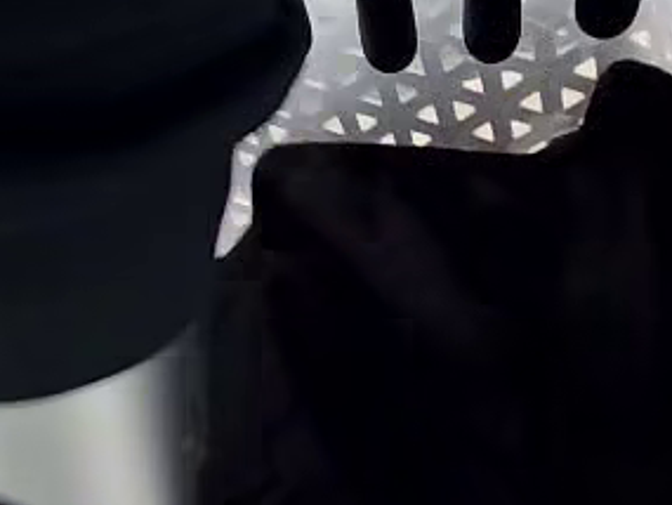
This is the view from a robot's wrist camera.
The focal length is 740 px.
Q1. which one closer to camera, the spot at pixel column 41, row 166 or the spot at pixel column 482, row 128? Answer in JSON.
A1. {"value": "spot at pixel column 41, row 166"}

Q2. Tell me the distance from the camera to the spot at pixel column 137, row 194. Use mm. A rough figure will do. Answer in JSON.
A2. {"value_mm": 69}

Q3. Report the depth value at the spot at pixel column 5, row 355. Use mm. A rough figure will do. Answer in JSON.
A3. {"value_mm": 78}

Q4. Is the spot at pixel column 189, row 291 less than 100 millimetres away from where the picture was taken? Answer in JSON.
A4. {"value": true}

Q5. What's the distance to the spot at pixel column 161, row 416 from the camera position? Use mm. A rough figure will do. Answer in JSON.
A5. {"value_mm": 92}

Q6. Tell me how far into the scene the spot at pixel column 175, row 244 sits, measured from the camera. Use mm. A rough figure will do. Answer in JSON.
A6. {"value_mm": 78}

